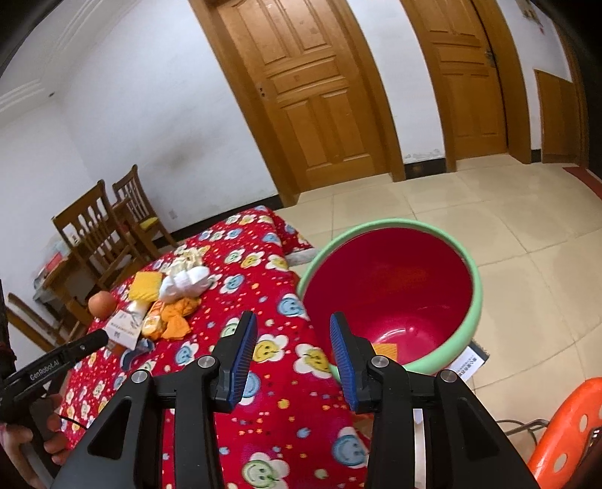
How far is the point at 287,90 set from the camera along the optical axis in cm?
141.6

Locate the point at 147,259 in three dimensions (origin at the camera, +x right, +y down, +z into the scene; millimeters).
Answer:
(-1046, 13, 1397)

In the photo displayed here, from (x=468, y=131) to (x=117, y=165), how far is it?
3282 millimetres

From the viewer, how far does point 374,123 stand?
1.47 m

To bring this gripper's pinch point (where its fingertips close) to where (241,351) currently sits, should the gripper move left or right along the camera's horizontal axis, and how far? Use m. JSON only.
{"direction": "left", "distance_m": 0.022}

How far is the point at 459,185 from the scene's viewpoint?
48.49 inches

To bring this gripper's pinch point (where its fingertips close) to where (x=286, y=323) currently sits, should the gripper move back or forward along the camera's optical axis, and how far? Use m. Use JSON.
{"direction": "forward", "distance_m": 0.098}

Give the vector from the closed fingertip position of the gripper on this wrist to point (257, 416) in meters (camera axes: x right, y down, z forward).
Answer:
(-0.032, 0.093, 0.026)

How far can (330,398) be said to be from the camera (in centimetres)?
15.3

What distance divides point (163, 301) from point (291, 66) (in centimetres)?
177.1

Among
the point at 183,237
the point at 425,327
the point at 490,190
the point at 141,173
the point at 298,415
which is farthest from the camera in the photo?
the point at 183,237

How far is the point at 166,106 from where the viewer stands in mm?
1350

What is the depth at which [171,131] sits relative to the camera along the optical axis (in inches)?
59.01

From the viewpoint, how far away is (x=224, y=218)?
6.571 ft

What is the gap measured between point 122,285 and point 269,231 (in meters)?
0.46

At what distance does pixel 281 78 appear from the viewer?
1.35 m

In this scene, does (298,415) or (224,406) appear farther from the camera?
(298,415)

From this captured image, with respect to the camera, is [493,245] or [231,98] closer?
[493,245]

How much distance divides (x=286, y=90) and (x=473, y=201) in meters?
1.50

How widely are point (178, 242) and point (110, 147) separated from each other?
4.295 ft

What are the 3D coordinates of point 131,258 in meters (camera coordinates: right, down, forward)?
(-1.033, 0.005, 1.192)

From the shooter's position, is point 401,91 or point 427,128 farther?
point 427,128

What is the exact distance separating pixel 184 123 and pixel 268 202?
980 millimetres

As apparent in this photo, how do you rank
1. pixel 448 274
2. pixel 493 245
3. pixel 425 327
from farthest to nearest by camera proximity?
pixel 493 245 → pixel 425 327 → pixel 448 274

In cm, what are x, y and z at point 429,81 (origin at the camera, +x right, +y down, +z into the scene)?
(88.7, -116.8, 101.1)

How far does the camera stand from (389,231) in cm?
32.9

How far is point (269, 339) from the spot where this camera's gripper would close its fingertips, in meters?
0.10
